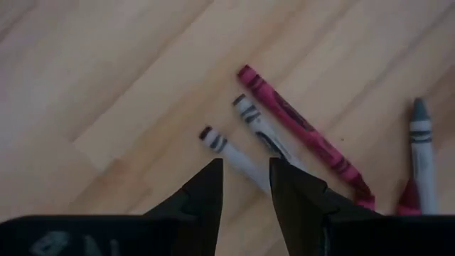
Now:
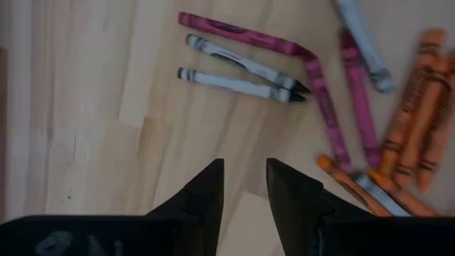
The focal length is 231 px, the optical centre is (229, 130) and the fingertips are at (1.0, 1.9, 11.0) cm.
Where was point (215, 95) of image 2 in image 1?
[234, 182]
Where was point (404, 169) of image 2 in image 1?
out of view
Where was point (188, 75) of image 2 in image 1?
[214, 142]
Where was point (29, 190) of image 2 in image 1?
out of view
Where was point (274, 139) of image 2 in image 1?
out of view
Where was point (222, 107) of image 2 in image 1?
[238, 198]
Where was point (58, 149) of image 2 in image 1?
out of view
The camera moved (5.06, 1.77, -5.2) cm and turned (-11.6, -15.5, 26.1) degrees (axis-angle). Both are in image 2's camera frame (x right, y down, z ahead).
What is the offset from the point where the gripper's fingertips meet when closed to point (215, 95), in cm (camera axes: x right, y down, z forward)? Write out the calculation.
In image 1: (234, 182)
Lens distortion: small
Corrected for the turn = (234, 182) rotated by (11.6, 15.5, -26.1) degrees = (309, 115)
Disparity in x = 309 - 215 = 94 px
Pixels from centre = 309 - 229 = 80 px
Depth = (focal length * move right - pixels from centre * move ahead) / disparity = (231 * 5.06 - 80 * (-5.2)) / 94 = (1168.86 - (-416)) / 94 = 1584.86 / 94 = 16.9 cm
Right of the camera = (x - centre x) * depth / focal length = (215 - 229) * 16.9 / 231 = -1.0 cm
Down from the camera = (y - centre y) * depth / focal length = (95 - 130) * 16.9 / 231 = -2.6 cm
Offset = (right, down, depth) - fingertips = (-1.0, -2.6, 16.9) - (1.0, 1.9, 11.0) = (-2.0, -4.5, 5.9) cm
If I closed now, would that point be between the fingertips? no
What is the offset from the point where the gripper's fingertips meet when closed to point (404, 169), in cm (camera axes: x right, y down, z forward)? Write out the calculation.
In image 1: out of view, so can't triangulate
Estimated depth: about 15.0 cm
Right of the camera: about 11.5 cm
Down from the camera: about 2.6 cm
Offset = (right, down, depth) - fingertips = (11.5, 2.6, 15.0) - (1.0, 1.9, 11.0) = (10.5, 0.7, 4.0) cm
If I closed now, would that point be between the fingertips? no
